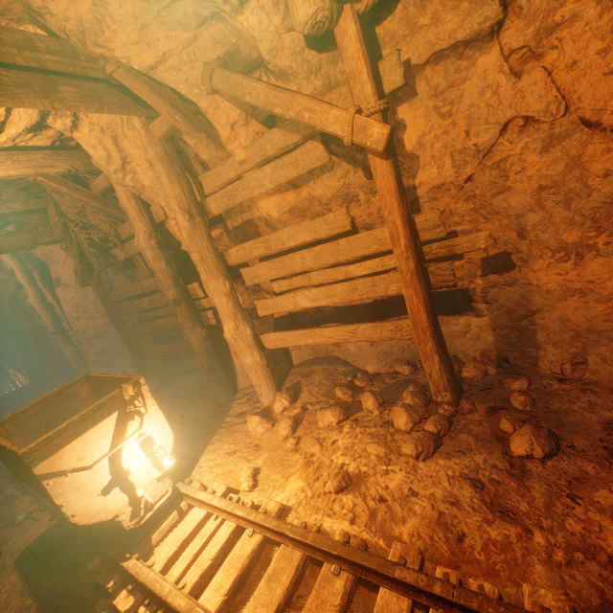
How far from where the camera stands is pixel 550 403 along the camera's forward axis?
289 centimetres

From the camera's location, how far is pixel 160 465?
8.91 ft

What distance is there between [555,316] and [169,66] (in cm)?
432

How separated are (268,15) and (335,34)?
1.94 feet

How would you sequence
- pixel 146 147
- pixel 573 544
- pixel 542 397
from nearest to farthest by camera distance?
pixel 573 544 → pixel 542 397 → pixel 146 147

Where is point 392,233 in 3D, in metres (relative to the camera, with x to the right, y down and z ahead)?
(0.77, -0.65, 2.74)

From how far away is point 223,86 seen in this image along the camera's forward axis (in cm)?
281

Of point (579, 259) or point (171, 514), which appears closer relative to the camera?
point (579, 259)

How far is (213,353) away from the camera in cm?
526

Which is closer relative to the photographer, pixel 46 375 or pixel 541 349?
pixel 541 349

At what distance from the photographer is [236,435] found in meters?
4.27

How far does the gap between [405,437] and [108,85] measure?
4624mm

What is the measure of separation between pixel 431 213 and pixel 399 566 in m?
2.68

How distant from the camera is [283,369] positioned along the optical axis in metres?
5.40

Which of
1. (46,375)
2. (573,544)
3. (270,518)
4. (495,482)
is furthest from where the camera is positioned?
(46,375)

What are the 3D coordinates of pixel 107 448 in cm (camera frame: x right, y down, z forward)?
(-176, 126, 271)

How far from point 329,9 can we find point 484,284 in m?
2.79

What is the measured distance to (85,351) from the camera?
9.12 m

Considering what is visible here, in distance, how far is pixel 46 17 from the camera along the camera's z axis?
7.79ft

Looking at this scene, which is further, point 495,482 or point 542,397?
point 542,397

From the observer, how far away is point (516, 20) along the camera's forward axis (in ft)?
7.25

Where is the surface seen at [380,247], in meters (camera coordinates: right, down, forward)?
(0.76, -0.60, 3.14)

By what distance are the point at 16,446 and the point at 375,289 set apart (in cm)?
342
